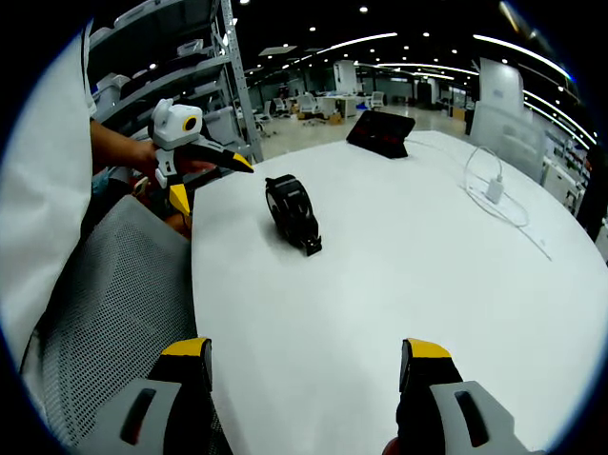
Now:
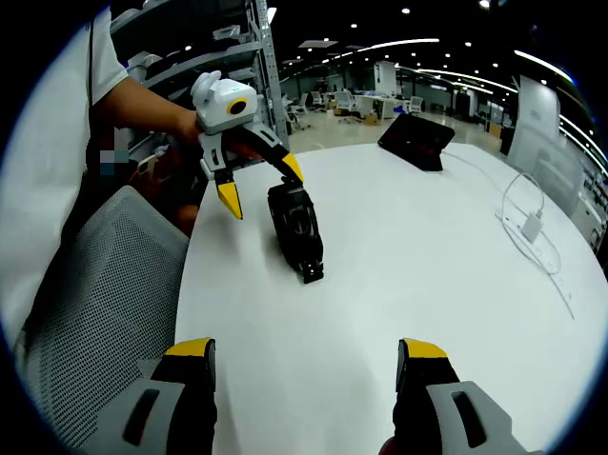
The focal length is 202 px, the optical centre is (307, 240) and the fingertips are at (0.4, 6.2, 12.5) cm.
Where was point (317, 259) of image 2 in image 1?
[314, 235]
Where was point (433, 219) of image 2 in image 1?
[404, 196]
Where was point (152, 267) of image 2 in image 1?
[160, 270]
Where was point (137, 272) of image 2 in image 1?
[146, 275]
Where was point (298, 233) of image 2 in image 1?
[295, 216]
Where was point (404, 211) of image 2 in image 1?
[378, 193]
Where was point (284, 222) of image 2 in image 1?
[285, 205]
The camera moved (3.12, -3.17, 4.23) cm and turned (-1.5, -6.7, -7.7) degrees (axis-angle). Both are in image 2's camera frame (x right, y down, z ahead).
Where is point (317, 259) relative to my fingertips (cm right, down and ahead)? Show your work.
Match in image 1: (314, 235)
Lens distortion: small
Without the rotation = (314, 235) rotated by (1.5, 6.7, 7.7) degrees = (339, 232)
Disparity in y = 232 - 259 = -27 px
Pixels from centre = 232 - 240 = -8 px
Depth = (focal length · move down - pixels from centre · move ahead) / disparity = (202 · (-3.17) - (-8) · 4.23) / (-27) = (-640.34 - (-33.84)) / (-27) = -606.5 / (-27) = 22.5 cm
Right of the camera = (x - centre x) · depth / focal length = (317 - 307) · 22.5 / 202 = 1.1 cm
Down from the camera = (y - centre y) · depth / focal length = (259 - 240) · 22.5 / 202 = 2.1 cm
From the fingertips = (right, down, depth) - fingertips = (1.1, 2.1, 22.5) - (0.4, 6.2, 12.5) = (0.7, -4.1, 10.0) cm
Between the fingers? no
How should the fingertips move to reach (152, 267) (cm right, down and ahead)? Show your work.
Match in image 1: (160, 270)
Lens distortion: too large to triangulate
Depth ≈ 24.0 cm
Right of the camera ≈ -23.5 cm
Down from the camera ≈ 4.2 cm
From the fingertips = (right, down, depth) - fingertips = (-23.5, 4.2, 24.0) - (0.4, 6.2, 12.5) = (-23.9, -2.0, 11.5) cm
Between the fingers? no
